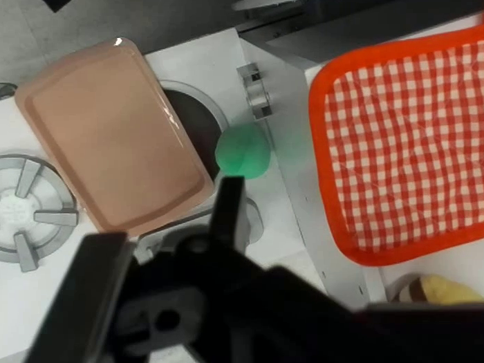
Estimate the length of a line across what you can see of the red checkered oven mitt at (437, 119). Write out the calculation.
Actual size ≈ 10.8 cm
Edges: (414, 39), (473, 241)
Apparent size = √((473 - 414)² + (241 - 39)²) = 210 px
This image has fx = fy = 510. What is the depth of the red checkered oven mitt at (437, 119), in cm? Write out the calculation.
Distance from the camera = focal length · actual size / apparent size = 510 · 10.8 / 210 = 26.2 cm
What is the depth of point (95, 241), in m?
0.109
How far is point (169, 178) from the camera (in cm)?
61.1
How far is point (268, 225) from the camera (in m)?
0.647
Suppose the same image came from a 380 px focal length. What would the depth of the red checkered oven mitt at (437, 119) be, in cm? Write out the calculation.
Distance from the camera = focal length · actual size / apparent size = 380 · 10.8 / 210 = 19.5 cm
